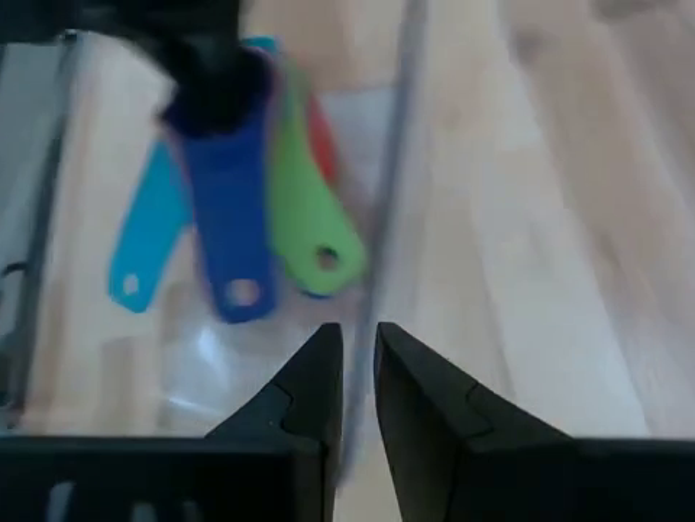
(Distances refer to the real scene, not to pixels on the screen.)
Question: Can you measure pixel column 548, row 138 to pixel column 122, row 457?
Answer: 24.6 cm

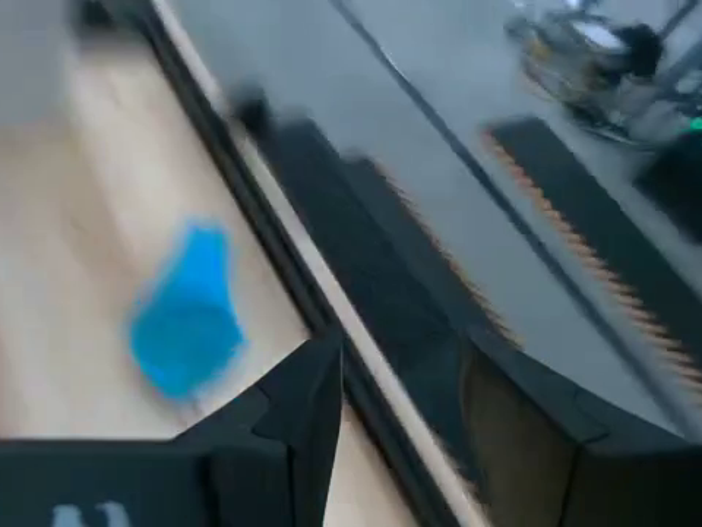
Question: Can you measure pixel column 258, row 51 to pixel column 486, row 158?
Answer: 97.5 cm

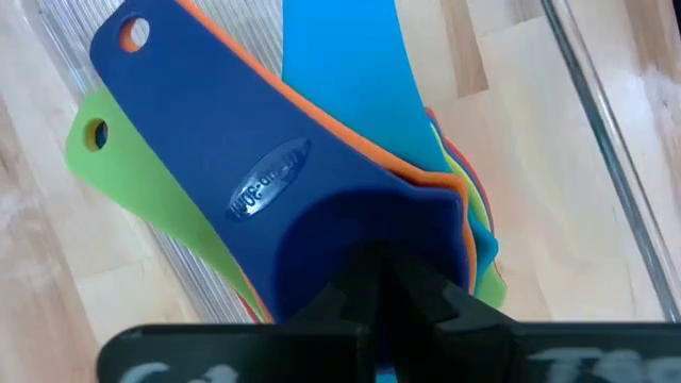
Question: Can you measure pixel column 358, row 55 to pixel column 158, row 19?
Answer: 5.6 cm

